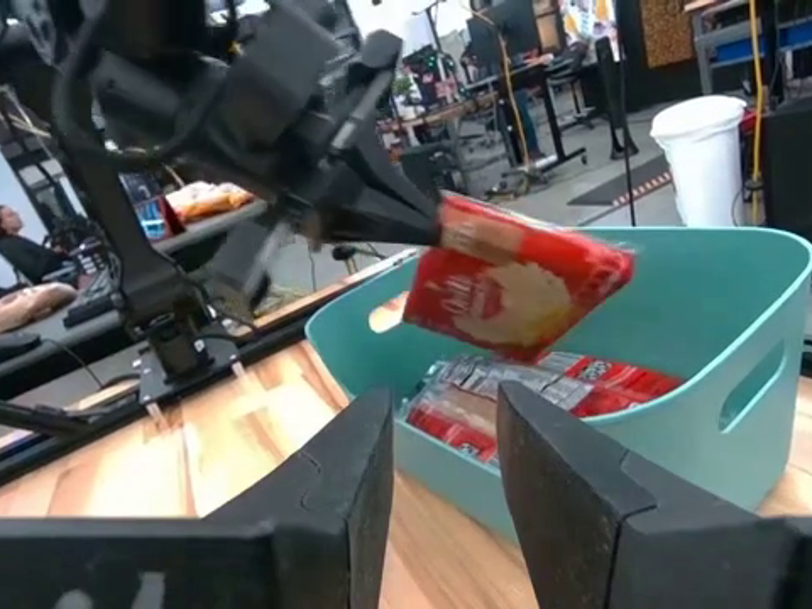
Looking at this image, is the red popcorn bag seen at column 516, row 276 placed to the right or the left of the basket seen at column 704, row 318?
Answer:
left
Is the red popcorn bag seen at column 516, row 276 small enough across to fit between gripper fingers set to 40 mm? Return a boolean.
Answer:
False
